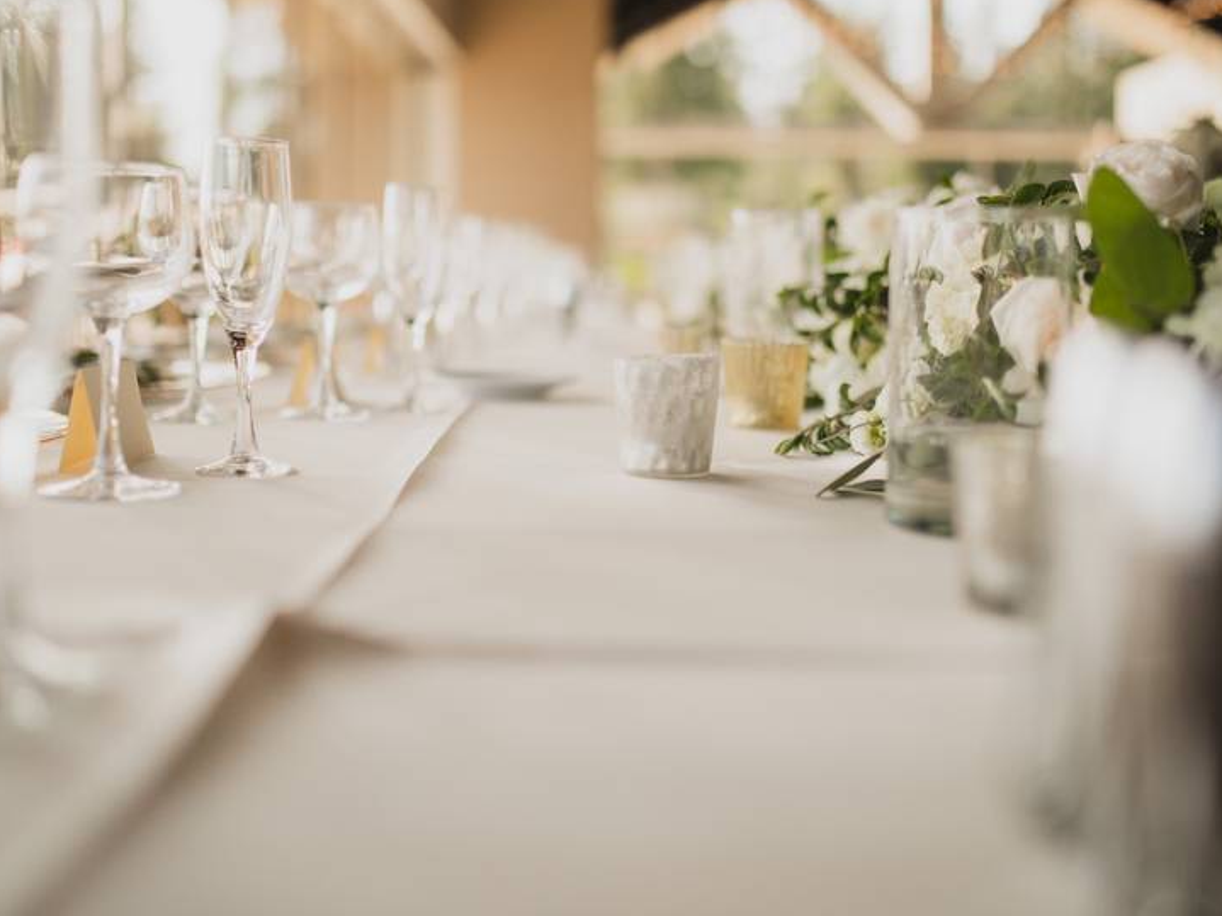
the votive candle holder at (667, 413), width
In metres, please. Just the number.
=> 0.065
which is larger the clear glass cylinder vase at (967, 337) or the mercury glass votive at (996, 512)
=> clear glass cylinder vase
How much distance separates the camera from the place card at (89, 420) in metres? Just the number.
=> 1.121
